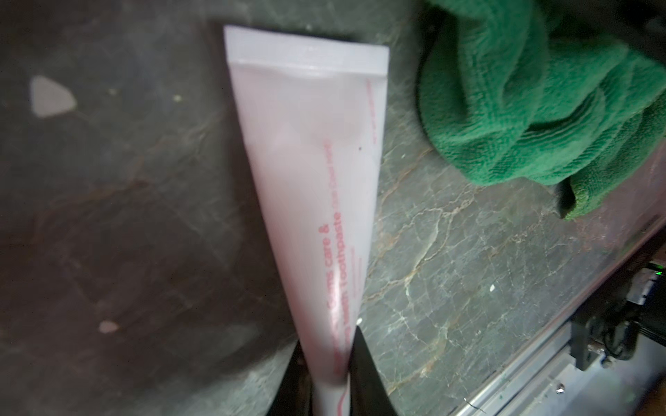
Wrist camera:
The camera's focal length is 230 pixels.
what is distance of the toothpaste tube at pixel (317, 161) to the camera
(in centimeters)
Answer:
6.7 cm
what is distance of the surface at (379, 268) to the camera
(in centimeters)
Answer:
11.4 cm
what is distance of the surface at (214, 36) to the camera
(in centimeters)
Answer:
6.9 cm
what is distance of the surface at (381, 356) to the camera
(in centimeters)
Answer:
12.7 cm
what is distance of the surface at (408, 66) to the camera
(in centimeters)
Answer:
9.7 cm
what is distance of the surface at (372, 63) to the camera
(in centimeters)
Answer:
7.5 cm
